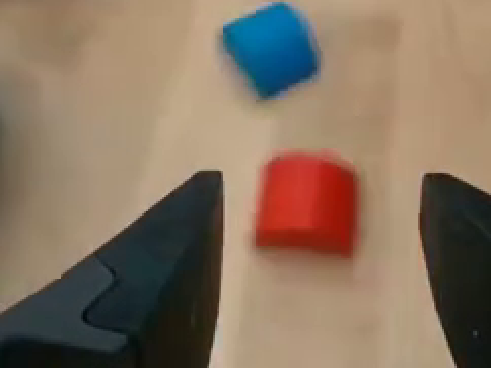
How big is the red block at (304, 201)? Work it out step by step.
Physical size ≈ 3.5 cm
Opposite edges: (258, 196), (357, 208)
Size in pixels = √((357 - 258)² + (208 - 196)²) = 100 px
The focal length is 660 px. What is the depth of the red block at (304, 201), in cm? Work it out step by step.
Distance = focal length × physical size / size in pixels = 660 × 3.5 / 100 = 23.1 cm
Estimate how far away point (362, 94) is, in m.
0.275
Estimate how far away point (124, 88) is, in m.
0.285
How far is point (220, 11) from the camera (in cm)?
30.8
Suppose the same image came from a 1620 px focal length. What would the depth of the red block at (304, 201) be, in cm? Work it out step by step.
Distance = focal length × physical size / size in pixels = 1620 × 3.5 / 100 = 56.7 cm
